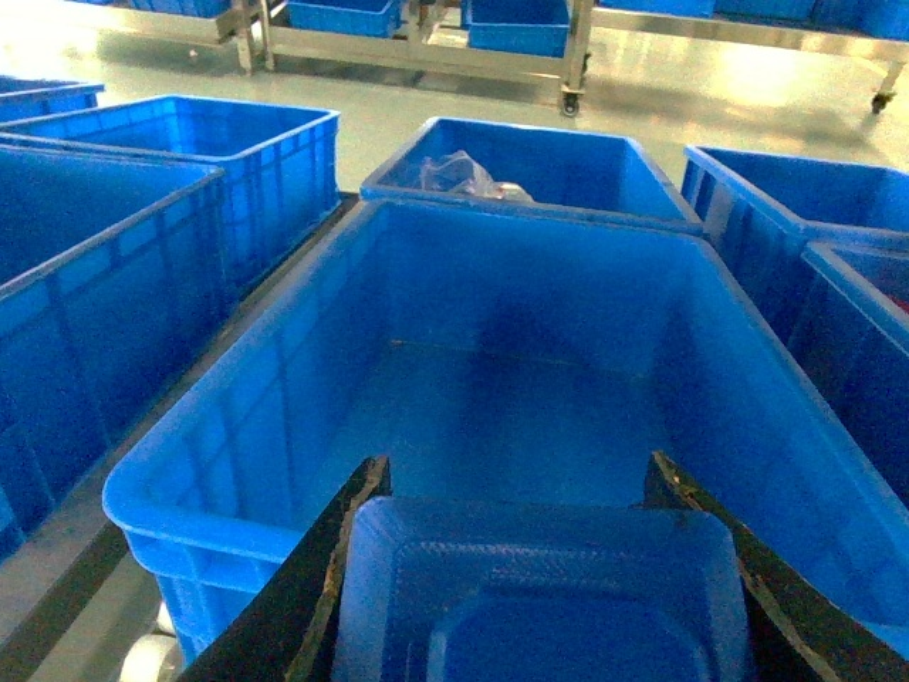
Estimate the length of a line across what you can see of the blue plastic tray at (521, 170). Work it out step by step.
Real size: about 34.4 cm
Endpoints: (393, 156), (674, 187)
Size in pixels = sqrt((674 - 393)^2 + (187 - 156)^2) = 283 px
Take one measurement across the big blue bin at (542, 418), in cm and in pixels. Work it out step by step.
Real size: about 33.3 cm
Endpoints: (145, 437), (825, 406)
Size in pixels = sqrt((825 - 145)^2 + (437 - 406)^2) = 681 px
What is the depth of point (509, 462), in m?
0.48
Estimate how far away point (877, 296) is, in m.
0.44
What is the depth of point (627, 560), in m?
0.07
